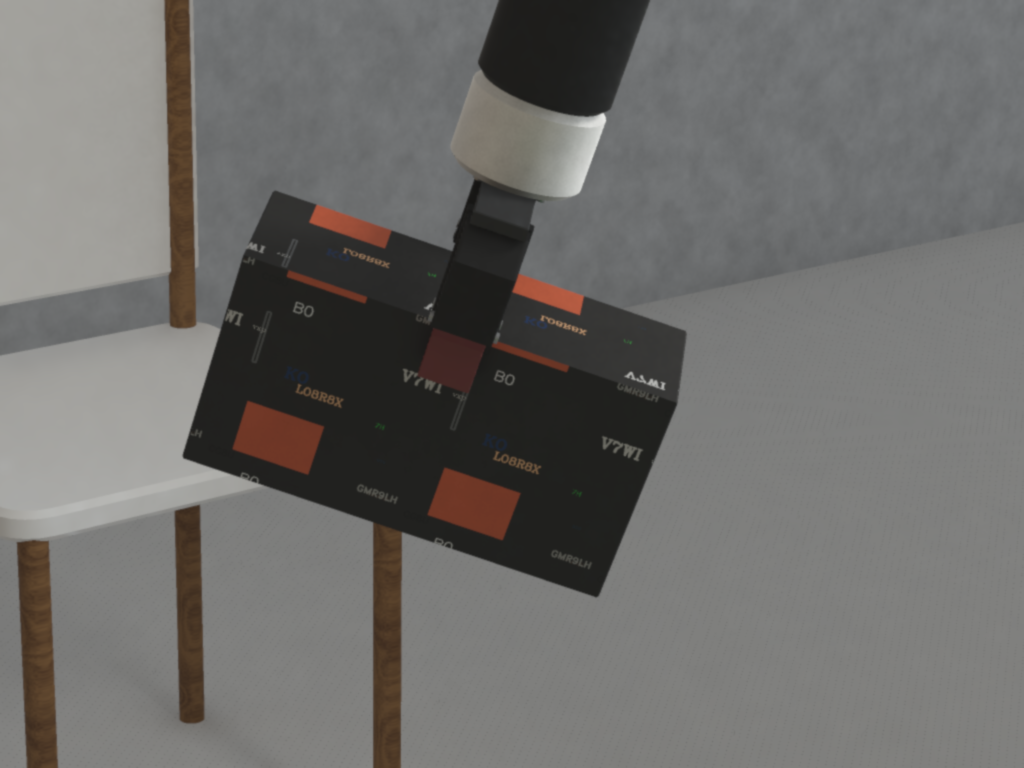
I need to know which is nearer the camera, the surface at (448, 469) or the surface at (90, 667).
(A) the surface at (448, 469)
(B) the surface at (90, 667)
A

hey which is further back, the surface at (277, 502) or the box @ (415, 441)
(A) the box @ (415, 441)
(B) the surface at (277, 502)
B

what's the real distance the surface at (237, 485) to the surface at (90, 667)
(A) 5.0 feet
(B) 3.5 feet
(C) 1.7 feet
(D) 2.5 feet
D

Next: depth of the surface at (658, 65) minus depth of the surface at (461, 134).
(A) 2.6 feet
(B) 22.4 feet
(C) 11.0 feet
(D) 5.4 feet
C

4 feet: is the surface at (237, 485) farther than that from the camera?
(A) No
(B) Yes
B

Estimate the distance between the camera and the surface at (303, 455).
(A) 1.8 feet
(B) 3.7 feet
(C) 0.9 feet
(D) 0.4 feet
B

